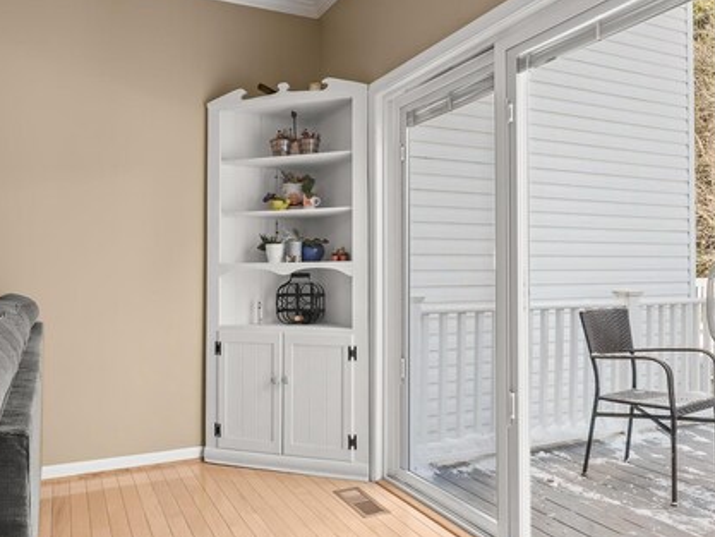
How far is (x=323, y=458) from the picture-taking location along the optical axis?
324 centimetres

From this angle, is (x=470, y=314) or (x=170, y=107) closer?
(x=470, y=314)

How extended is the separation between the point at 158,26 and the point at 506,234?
2.44 meters

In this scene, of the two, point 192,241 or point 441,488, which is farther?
point 192,241

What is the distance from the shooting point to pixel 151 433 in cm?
341

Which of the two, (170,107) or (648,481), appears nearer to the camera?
(648,481)

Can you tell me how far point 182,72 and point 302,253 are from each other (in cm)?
129

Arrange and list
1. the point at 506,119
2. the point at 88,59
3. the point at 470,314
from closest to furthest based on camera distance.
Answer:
the point at 506,119
the point at 470,314
the point at 88,59

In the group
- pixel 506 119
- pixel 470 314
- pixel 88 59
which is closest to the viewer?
pixel 506 119

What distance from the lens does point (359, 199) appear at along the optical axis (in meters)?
3.30

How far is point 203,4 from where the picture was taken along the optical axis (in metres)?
3.64

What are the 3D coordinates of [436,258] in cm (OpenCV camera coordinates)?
(38, -5, 298)

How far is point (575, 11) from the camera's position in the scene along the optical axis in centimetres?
206

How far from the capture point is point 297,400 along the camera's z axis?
3310 millimetres

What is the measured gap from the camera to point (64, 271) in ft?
10.6

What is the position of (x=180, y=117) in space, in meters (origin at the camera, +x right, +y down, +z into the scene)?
(-1.05, -0.89, 3.56)

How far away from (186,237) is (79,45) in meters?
1.19

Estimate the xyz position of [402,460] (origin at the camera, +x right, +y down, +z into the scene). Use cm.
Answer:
(23, 101, 317)

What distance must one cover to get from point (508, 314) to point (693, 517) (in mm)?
1009

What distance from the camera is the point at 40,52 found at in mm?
3221

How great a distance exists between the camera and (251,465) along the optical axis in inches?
132

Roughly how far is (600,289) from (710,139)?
30.1 inches

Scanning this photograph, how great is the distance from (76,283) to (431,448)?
2094 millimetres
